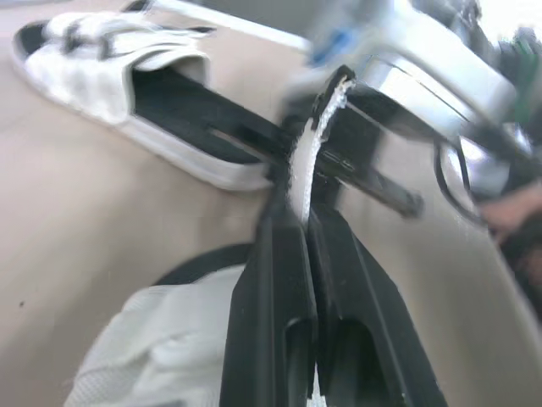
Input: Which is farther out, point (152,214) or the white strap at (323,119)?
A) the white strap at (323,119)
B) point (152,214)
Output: B) point (152,214)
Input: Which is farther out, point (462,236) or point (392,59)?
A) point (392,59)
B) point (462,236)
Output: B) point (462,236)
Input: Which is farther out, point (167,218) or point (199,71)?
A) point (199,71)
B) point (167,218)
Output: A) point (199,71)
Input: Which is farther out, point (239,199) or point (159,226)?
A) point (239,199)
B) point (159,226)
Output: A) point (239,199)
